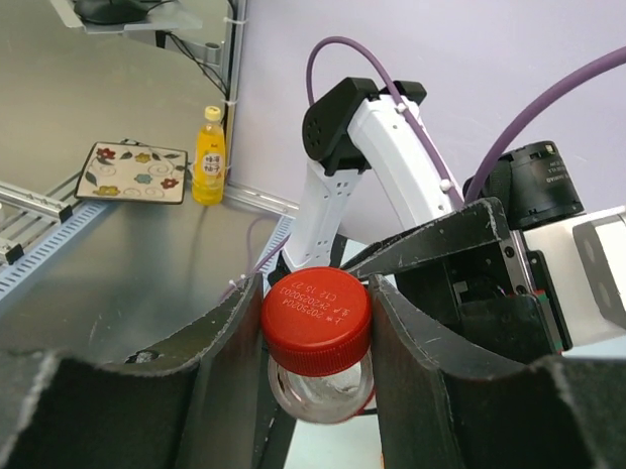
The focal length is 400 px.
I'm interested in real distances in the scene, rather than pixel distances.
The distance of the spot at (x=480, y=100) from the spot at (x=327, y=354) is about 73.6 centimetres.
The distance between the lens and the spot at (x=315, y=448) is 56.2 centimetres.
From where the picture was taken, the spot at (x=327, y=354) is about 12.1 centimetres away.
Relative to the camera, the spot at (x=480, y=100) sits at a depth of 72.6 centimetres.
